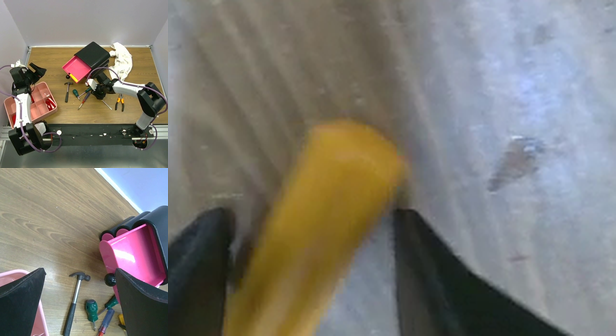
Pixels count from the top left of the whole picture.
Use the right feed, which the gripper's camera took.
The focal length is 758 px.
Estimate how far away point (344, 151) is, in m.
0.134
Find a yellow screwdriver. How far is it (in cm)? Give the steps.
Location: (332, 183)
Endpoints: (247, 273), (322, 311)
Apparent size = √((322 - 247)² + (311 - 273)²) = 84 px
Actual size ≈ 1.6 cm
Distance from the camera = focal length × actual size / apparent size = 758 × 1.6 / 84 = 14.4 cm
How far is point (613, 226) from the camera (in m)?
0.154
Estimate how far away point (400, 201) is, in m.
0.151
